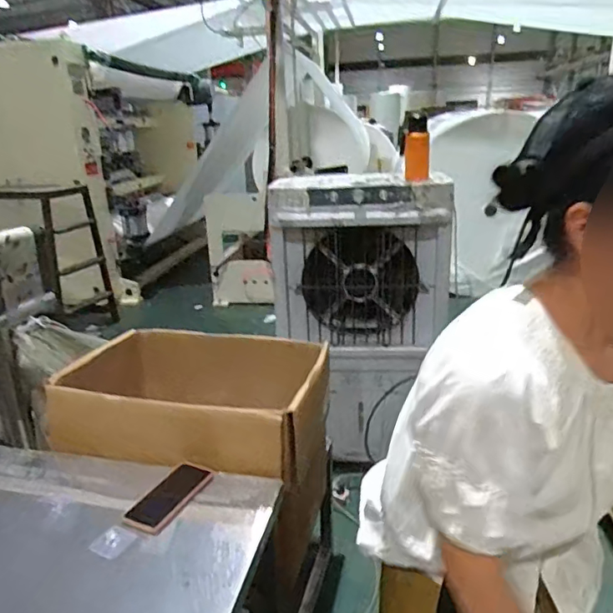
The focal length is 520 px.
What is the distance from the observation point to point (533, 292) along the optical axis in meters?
0.61

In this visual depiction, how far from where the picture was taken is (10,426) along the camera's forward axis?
1.70 m

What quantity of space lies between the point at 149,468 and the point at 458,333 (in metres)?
0.67

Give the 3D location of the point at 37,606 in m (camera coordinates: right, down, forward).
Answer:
(-0.384, 0.428, 0.738)

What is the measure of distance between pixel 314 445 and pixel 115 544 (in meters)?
0.44

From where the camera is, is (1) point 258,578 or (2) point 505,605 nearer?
(2) point 505,605

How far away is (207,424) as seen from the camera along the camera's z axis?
3.213 feet

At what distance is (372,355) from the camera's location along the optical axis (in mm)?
1961

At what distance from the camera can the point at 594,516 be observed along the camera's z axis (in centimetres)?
61.6

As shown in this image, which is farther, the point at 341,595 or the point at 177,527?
the point at 341,595

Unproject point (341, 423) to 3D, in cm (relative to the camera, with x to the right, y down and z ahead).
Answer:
(13.6, 45.1, 198.8)

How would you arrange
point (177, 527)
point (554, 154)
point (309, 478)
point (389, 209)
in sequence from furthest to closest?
1. point (389, 209)
2. point (309, 478)
3. point (177, 527)
4. point (554, 154)

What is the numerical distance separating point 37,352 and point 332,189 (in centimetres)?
110.5

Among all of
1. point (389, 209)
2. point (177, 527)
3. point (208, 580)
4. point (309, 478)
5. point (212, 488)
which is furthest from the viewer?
point (389, 209)

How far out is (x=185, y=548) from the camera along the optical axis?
808 mm

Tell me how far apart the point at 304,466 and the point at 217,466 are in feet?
0.61

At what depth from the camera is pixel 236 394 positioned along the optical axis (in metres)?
1.41

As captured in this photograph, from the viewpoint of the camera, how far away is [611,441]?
1.974ft

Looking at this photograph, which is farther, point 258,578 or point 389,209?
point 389,209

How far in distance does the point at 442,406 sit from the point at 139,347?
905mm

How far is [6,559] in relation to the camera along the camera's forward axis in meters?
0.81

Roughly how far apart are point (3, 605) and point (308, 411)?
593 millimetres

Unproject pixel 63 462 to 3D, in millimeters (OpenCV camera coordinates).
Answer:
(-487, 311, 1035)
